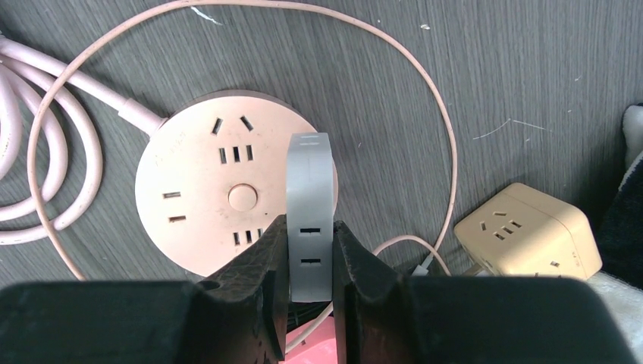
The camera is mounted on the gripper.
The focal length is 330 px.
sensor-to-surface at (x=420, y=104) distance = 0.200 metres
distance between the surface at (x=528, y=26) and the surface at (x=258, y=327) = 0.230 metres
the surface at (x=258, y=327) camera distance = 0.073 metres
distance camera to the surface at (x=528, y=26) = 0.199 metres
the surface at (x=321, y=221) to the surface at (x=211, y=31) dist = 0.115 metres
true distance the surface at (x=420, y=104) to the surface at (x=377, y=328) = 0.175 metres
